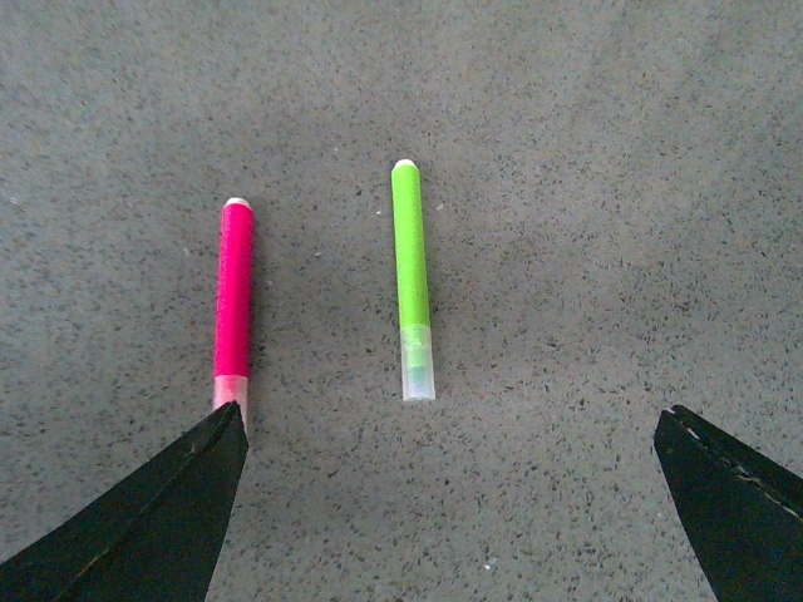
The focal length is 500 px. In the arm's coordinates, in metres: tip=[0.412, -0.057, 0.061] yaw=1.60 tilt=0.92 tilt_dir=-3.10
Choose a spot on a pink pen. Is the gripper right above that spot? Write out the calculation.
Pink pen: pixel (239, 216)
Going straight down, the gripper lands at: (419, 472)
Gap right in the picture ≈ -0.095 m
Gap up in the picture ≈ 0.125 m
Picture right, in the arm's axes = (cos(yaw), sin(yaw)) = (cos(1.60), sin(1.60)) = (-0.029, 1.000)
Picture up, in the arm's axes = (-sin(yaw), cos(yaw)) = (-1.000, -0.029)
Move = gap right × picture right + gap up × picture up = -0.095 × (-0.029, 1.000) + 0.125 × (-1.000, -0.029) = (-0.122, -0.099) m
New position = tip + move = (0.412, -0.057) + (-0.122, -0.099) = (0.290, -0.156) m
Distance to move = √((-0.122)² + (-0.099)²) = 0.157 m
Lined up (within 0.02 m)? 0.157 ≥ 0.02, so no
